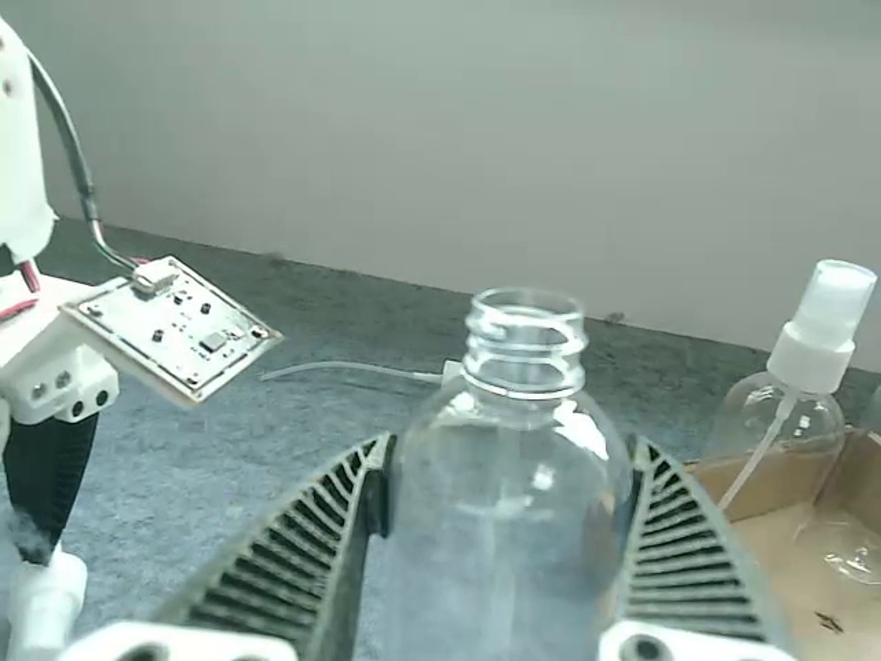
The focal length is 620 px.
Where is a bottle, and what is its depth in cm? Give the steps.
Location: (512, 475)
Edges: (391, 472), (631, 481)
Size in the image = √((631 − 391)² + (481 − 472)²) = 240 px
Real size ≈ 4.4 cm
Depth = focal length × real size / size in the image = 620 × 4.4 / 240 = 11.4 cm
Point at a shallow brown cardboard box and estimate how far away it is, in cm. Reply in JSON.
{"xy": [821, 620], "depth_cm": 25.0}
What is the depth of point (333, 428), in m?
0.327
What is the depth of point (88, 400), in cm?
21.0
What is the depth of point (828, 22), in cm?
34.7
